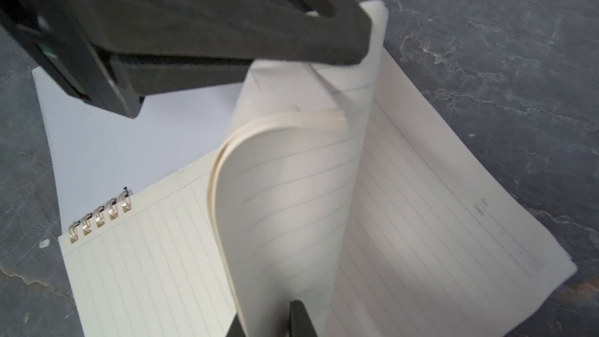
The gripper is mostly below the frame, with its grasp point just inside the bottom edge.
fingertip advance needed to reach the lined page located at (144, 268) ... 7 centimeters
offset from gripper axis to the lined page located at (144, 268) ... left by 9 centimeters and down by 4 centimeters
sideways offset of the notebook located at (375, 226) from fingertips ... right by 7 centimeters
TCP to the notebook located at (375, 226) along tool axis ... 7 centimeters
